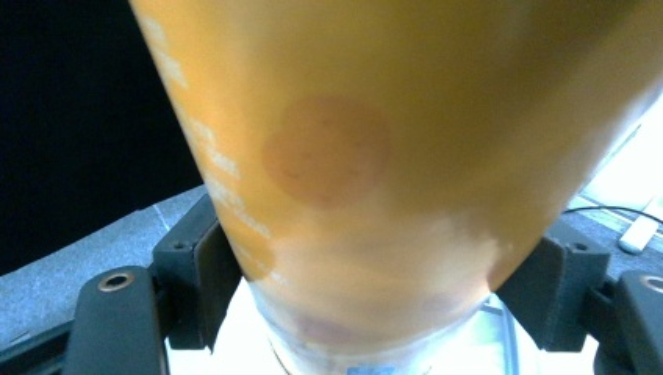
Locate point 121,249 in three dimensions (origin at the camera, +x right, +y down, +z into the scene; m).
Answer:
(-0.724, 0.215, 1.167)

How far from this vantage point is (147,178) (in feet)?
3.792

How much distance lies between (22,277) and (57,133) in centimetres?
51.2

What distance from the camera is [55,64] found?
32.60 inches

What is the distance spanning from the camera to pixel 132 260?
1.135 meters

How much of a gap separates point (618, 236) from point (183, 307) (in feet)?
5.676

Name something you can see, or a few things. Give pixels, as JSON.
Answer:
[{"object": "canister", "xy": [376, 157]}]

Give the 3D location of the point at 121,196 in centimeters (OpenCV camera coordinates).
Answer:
(-69.3, 3.0, 111.8)

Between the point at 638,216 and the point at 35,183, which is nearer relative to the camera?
the point at 35,183

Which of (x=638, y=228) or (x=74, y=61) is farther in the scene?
(x=638, y=228)

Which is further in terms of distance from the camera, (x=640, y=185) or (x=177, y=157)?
(x=640, y=185)

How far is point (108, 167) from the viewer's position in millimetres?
1044

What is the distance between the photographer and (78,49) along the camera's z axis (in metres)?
0.846

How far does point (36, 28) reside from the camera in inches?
30.12

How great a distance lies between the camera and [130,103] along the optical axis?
100.5 cm

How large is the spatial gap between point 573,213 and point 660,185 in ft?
1.696

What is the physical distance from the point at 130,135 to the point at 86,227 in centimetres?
34.1

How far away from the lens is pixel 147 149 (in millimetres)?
1105
